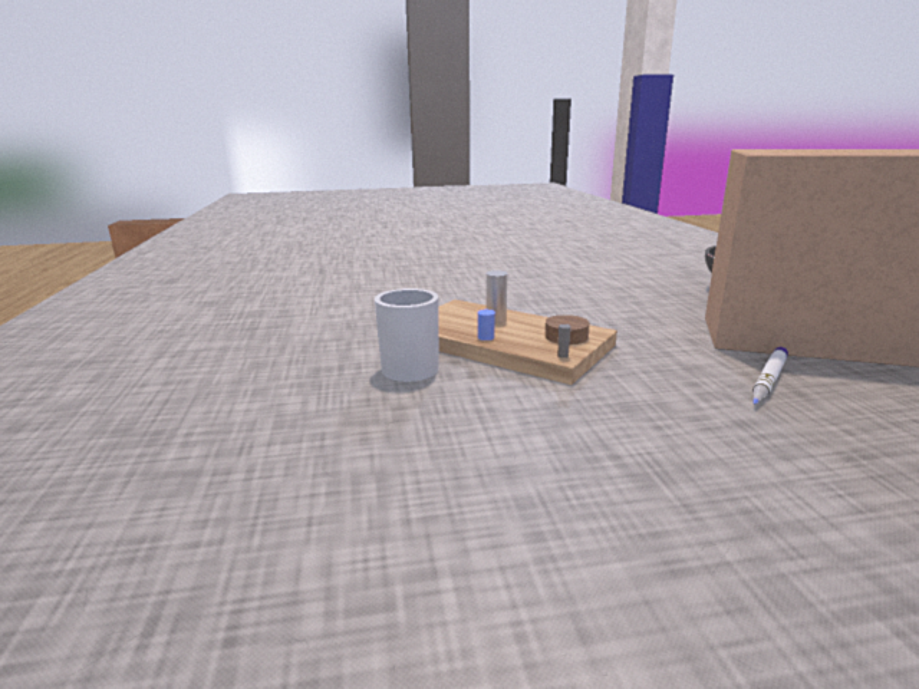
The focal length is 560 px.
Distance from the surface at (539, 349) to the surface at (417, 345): 8 centimetres
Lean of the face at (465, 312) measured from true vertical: 90°
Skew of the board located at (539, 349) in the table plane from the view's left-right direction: 34°
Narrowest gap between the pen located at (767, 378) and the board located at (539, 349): 9 centimetres
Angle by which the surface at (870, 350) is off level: 90°
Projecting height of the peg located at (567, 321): 1 centimetre
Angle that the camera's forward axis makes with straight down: 68°
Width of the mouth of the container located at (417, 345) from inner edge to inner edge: 3 centimetres
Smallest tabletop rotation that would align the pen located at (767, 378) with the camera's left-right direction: 54°
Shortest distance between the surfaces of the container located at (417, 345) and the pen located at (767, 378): 18 centimetres
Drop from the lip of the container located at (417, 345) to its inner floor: 4 centimetres
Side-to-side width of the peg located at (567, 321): 3 centimetres
